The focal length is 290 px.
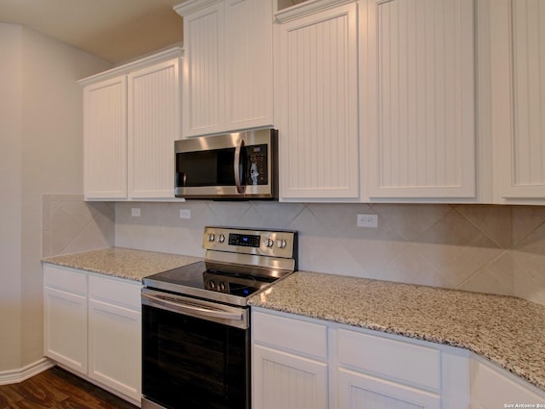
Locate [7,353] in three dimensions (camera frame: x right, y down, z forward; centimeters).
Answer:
(-198, 111, 219)

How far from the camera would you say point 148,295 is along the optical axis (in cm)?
169

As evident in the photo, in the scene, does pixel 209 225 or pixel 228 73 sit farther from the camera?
pixel 209 225

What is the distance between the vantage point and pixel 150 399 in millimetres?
1690

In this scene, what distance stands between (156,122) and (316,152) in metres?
1.28

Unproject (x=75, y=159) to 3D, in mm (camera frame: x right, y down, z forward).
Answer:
(-1721, -395, 2545)

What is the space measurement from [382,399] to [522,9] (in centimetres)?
156

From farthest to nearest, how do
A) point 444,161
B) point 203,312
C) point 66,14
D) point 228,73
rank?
1. point 66,14
2. point 228,73
3. point 203,312
4. point 444,161

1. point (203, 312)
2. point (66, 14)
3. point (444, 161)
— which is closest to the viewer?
point (444, 161)

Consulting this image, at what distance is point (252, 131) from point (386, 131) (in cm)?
74

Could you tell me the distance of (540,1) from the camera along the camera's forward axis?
0.99 metres

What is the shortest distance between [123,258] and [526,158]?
2.55 metres

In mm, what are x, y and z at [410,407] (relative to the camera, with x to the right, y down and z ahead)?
(514, 753, 1052)

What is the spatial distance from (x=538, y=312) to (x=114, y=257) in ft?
8.75

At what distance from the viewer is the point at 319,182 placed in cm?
154

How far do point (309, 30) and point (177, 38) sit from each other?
1.43m

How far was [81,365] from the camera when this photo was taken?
208 cm

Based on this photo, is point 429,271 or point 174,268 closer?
point 429,271

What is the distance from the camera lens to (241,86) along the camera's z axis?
1.73 m

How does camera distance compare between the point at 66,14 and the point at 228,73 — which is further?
the point at 66,14

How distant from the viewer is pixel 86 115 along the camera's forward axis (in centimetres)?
252

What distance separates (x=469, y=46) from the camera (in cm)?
117

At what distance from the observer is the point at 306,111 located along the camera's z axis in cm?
156
